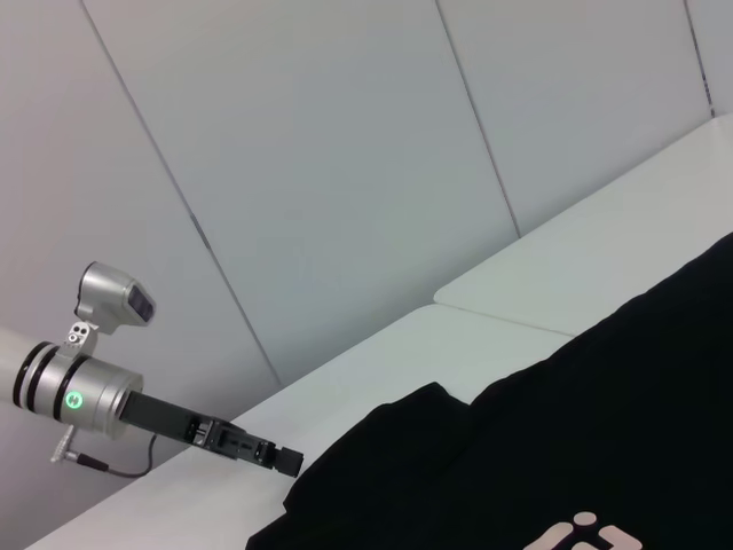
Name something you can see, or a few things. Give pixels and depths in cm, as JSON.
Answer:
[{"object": "shirt", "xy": [594, 457], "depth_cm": 48.2}]

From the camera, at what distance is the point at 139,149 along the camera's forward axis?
0.780 metres

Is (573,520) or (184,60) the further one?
(184,60)

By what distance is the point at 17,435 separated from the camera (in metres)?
0.768

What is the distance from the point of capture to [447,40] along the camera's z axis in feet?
2.925

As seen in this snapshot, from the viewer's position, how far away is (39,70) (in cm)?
72.8

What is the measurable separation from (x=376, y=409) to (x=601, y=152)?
0.576 meters

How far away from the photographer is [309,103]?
0.840 m

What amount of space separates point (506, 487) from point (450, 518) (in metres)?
0.045

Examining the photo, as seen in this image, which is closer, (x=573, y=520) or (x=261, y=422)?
(x=573, y=520)

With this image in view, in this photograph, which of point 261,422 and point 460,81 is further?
point 460,81

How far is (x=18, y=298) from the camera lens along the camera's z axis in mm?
762

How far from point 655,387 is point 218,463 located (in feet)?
1.405

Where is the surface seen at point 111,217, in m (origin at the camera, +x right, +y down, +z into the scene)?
(-0.293, -0.068, 0.783)

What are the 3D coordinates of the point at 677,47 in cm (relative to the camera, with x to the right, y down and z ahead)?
(44.7, -33.8, 103.1)

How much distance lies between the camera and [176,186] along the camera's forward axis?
0.803 m

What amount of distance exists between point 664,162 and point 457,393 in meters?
0.560

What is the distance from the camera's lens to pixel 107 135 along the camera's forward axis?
2.510 feet
